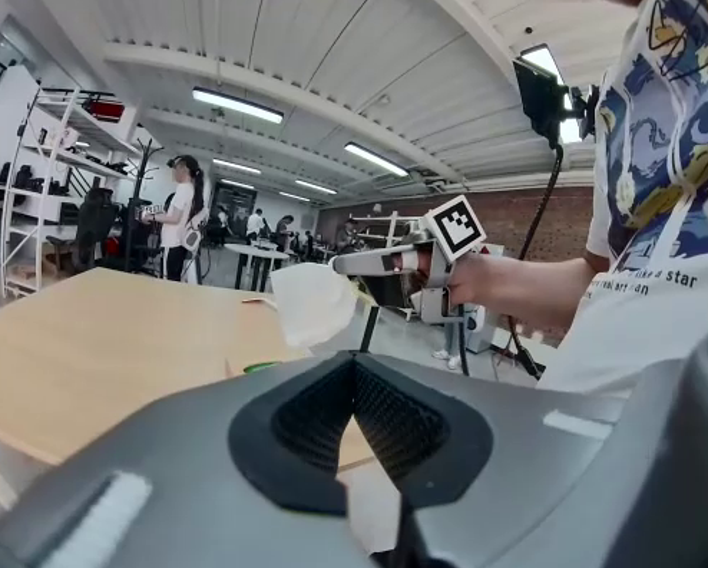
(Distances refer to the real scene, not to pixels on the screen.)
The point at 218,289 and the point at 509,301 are 118 cm apart.
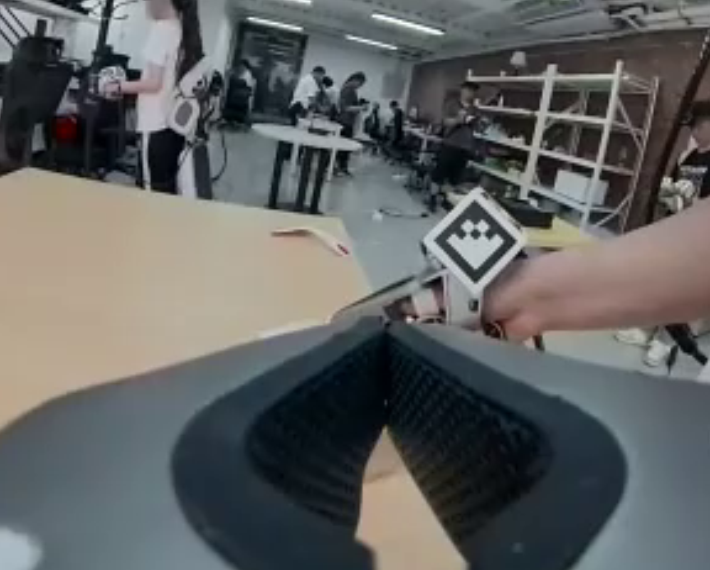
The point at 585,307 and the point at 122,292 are 68 cm apart.
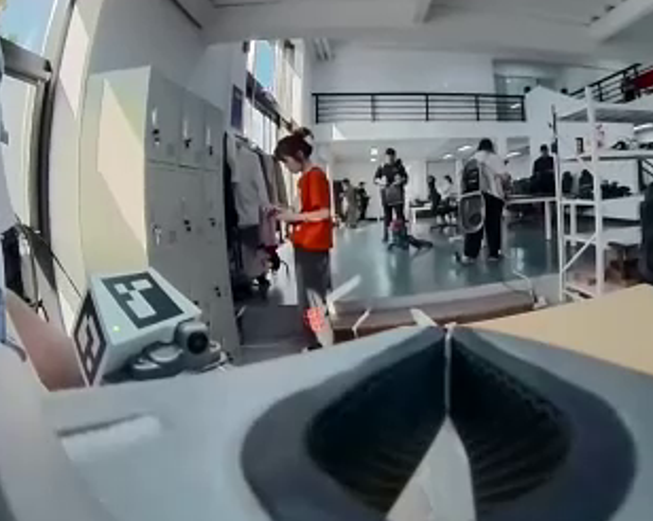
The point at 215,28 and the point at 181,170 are 165 cm apart.
